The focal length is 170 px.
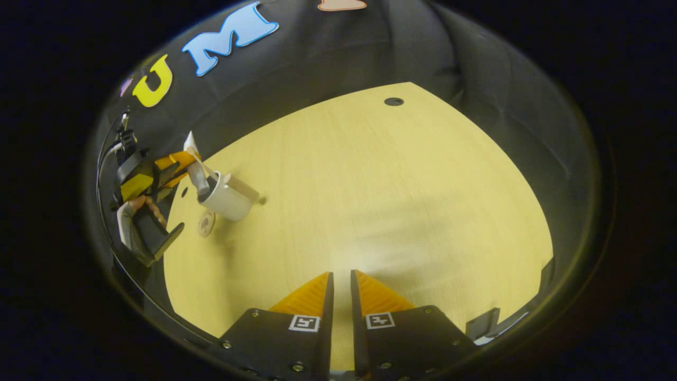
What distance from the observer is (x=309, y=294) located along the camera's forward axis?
104 millimetres

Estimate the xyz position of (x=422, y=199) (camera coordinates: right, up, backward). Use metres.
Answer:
(0.134, -0.009, -0.249)

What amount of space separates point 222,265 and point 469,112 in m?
1.027

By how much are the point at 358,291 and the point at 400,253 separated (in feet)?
0.431

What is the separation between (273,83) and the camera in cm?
41.3

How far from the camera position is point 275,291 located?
229mm

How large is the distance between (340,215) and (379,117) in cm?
30.1

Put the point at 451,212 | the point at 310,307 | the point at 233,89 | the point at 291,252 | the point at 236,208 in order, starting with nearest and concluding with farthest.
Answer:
the point at 310,307 < the point at 451,212 < the point at 291,252 < the point at 236,208 < the point at 233,89

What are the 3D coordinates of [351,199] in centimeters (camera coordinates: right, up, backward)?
(2.0, -1.0, -28.5)

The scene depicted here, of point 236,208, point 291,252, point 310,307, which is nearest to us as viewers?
point 310,307

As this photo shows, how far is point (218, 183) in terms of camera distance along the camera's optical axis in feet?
0.843

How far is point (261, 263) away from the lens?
0.264m

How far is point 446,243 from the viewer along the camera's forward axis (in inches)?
7.96

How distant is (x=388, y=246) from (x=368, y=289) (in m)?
0.128

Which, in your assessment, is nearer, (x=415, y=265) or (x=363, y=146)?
(x=415, y=265)

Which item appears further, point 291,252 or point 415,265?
point 291,252

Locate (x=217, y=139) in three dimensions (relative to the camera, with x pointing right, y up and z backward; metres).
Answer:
(-0.527, 0.268, -0.554)

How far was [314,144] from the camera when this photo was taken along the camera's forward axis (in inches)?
15.38

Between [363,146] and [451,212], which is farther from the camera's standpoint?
[363,146]

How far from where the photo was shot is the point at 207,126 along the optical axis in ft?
1.590

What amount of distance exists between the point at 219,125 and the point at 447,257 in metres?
0.823

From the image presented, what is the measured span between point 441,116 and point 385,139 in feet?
0.632

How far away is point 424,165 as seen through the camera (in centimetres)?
27.9
